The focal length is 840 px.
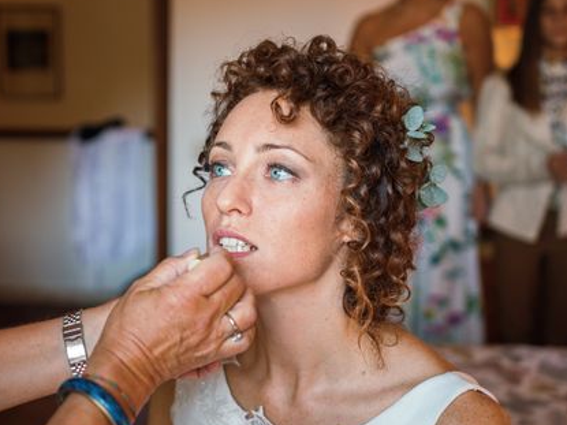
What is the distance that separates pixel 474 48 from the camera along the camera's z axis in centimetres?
369

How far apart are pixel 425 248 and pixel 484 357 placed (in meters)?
0.99

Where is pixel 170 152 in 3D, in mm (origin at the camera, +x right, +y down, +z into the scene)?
(-575, -305, 4258)

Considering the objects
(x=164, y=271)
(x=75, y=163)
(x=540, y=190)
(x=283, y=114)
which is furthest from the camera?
(x=75, y=163)

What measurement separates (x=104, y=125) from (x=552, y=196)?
293 centimetres

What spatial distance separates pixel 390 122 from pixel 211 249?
38 centimetres

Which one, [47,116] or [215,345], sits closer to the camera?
[215,345]

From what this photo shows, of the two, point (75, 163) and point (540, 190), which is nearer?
point (540, 190)

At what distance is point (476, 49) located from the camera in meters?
3.69

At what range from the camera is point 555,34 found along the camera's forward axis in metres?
3.83

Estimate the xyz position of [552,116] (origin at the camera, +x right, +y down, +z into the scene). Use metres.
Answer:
(1.20, -0.43, 3.87)

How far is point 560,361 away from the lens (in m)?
2.67

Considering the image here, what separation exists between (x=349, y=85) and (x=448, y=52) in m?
2.25

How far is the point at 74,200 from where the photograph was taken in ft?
17.5

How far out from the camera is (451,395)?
1330mm

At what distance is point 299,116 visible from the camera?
1.45 meters

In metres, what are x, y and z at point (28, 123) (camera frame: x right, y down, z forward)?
(-1.81, -0.63, 5.88)

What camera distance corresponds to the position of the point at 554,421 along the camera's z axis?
7.37 feet

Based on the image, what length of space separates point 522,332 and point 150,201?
2518 millimetres

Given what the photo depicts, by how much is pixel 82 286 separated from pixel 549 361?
3.75 m

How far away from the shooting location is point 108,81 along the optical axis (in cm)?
596

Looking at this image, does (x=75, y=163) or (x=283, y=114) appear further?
(x=75, y=163)

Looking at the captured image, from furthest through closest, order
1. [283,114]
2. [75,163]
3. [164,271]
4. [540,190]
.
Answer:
[75,163] → [540,190] → [283,114] → [164,271]
